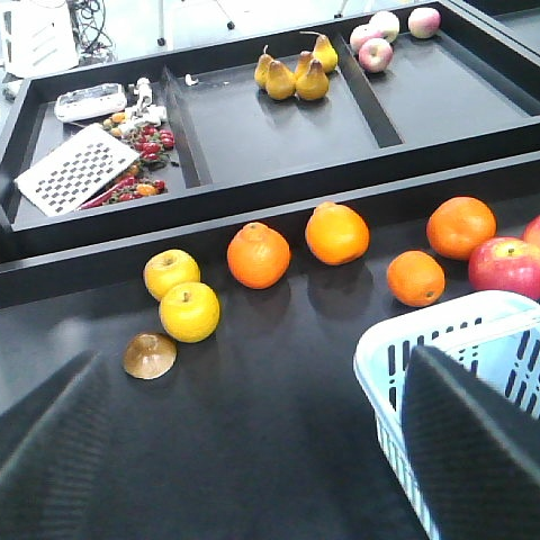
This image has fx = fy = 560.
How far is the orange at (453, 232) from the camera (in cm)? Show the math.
True span ≈ 9.3 cm
Edge pixels: (435, 250), (484, 203)
Span in pixels = √((484 − 435)² + (250 − 203)²) = 68 px
Depth = focal length × true span / span in pixels = 560 × 9.3 / 68 = 76.6 cm
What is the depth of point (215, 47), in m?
1.443
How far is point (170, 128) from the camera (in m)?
1.259
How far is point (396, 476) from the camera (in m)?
0.582
